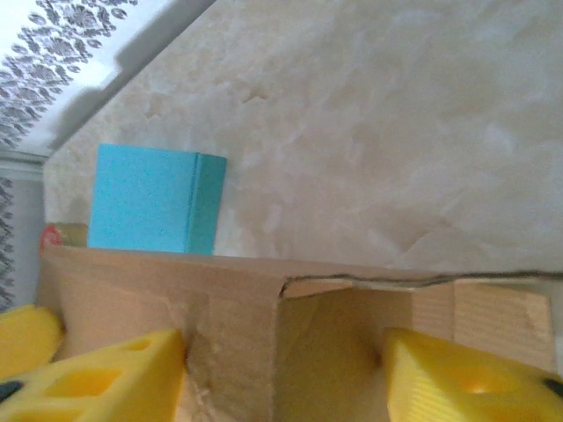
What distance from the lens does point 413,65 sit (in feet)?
0.681

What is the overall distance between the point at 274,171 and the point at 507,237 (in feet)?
0.535

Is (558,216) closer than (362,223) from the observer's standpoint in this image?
Yes

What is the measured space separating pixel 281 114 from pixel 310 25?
68 mm

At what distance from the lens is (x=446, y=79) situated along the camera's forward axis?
19.6cm

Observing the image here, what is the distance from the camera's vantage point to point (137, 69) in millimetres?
427

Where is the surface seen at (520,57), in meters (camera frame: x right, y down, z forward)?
(0.121, -0.080, 0.174)

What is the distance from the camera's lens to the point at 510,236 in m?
0.174

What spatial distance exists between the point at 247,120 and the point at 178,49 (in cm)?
14.2

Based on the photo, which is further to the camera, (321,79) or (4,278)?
(4,278)

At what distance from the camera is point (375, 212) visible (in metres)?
0.220

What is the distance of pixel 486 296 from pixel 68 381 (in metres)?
0.185

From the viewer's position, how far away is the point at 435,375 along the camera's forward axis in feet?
0.215

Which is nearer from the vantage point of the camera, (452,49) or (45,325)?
(45,325)

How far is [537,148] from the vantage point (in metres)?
0.168

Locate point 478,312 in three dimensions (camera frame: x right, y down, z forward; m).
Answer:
(0.103, 0.051, 0.178)

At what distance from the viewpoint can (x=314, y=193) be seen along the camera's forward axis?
0.249 metres

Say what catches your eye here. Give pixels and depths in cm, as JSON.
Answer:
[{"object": "paper box", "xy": [238, 300], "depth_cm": 7.9}]
